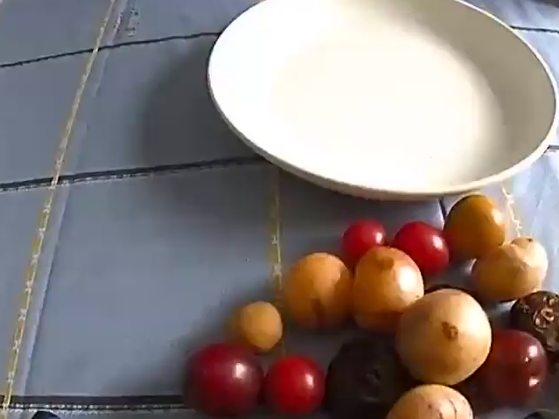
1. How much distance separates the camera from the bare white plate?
Approximately 38.6 cm
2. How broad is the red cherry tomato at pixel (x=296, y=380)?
Approximately 2.9 cm
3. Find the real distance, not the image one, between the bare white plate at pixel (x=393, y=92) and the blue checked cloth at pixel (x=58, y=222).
Approximately 25.9 cm
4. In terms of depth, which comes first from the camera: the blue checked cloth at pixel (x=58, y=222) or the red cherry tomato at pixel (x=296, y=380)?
The red cherry tomato
